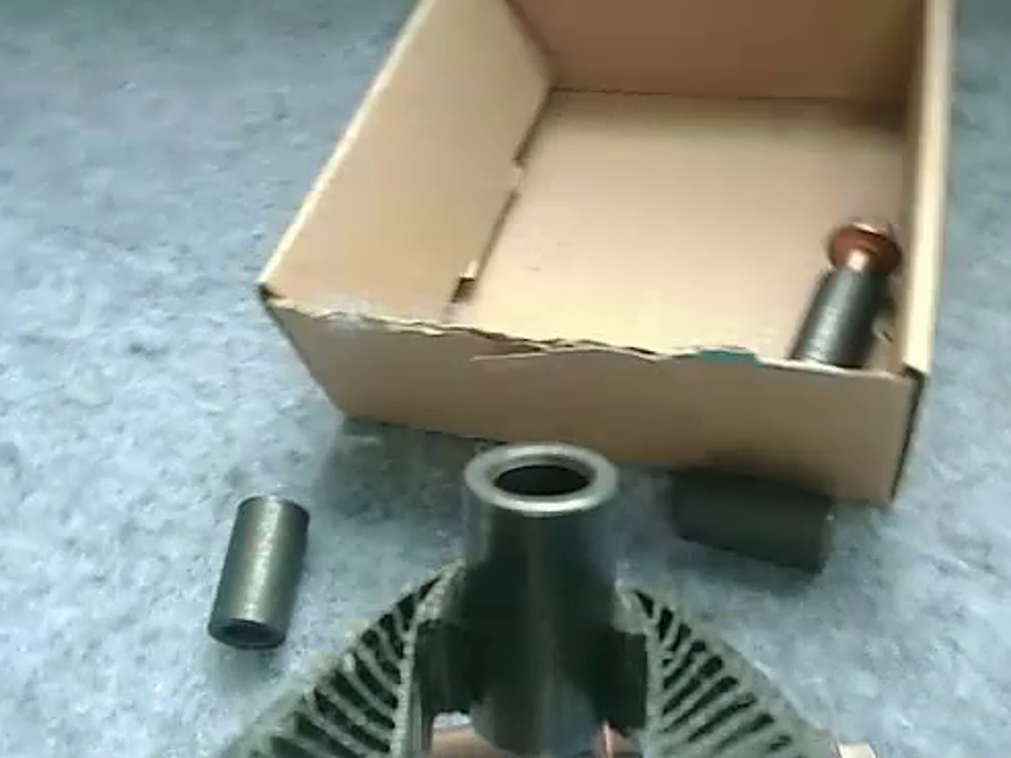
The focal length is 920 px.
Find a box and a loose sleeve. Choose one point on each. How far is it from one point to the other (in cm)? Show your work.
Box: at (594, 391), depth ≈ 21.7 cm
Loose sleeve: at (259, 572), depth ≈ 21.9 cm
Gap in the image plane ≈ 9.0 cm
Depth gap = 21.9 - 21.7 = 0.2 cm
Straight-line distance = √(gap in the image plane² + depth gap²) = √(9.0² + 0.2²) = 9.0 cm
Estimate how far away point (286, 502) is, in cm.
23.2
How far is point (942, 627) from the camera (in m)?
0.203
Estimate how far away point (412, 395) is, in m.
0.241
